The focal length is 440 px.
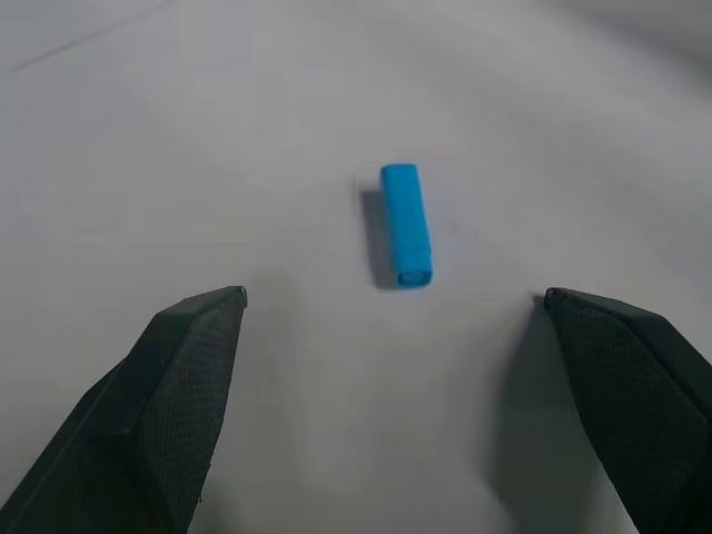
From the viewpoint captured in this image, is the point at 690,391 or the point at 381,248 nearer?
the point at 690,391

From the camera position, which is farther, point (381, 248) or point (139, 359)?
point (381, 248)

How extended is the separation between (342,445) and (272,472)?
15mm

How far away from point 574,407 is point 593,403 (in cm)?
1.3

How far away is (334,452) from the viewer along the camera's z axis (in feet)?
0.289

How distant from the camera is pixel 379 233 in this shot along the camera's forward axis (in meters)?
0.118

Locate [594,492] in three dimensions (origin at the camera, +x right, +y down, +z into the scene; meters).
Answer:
(0.045, 0.043, 0.082)

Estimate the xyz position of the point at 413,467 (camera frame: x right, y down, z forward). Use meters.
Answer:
(0.011, 0.039, 0.086)

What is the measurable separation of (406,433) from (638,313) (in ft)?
0.160

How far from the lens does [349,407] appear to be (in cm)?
9.3

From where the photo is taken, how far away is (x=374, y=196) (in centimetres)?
12.5

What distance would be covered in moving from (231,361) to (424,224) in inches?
2.12

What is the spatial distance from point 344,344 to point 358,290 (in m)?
0.015

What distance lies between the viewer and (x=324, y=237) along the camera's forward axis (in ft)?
0.388

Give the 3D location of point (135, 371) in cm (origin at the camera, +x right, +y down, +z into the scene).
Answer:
(-3.2, 1.5, 6.2)

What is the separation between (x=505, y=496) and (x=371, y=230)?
2.72 inches

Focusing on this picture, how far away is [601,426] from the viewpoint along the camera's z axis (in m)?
0.077

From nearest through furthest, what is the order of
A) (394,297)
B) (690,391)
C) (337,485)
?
1. (690,391)
2. (337,485)
3. (394,297)

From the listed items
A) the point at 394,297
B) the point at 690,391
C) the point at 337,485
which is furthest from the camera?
the point at 394,297

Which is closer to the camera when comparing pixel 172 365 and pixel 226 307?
pixel 172 365

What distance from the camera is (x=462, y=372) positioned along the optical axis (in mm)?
97

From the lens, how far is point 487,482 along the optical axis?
84mm

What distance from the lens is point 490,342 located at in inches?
3.94
